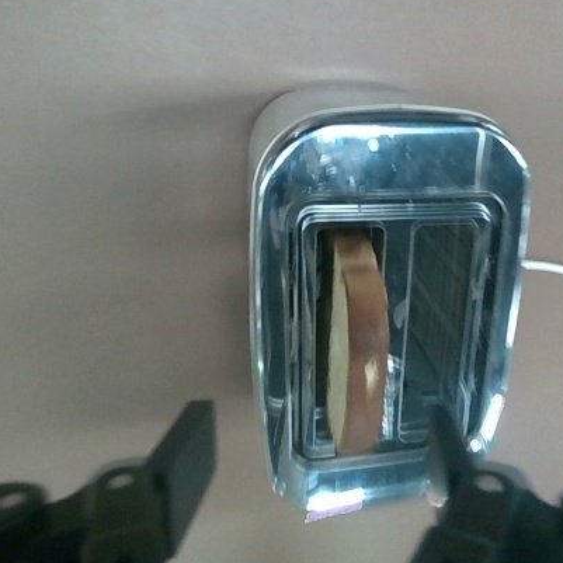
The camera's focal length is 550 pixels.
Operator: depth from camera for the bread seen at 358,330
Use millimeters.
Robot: Approximately 253 millimeters.
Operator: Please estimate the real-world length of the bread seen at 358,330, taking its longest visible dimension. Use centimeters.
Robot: 11.3 centimeters, roughly.
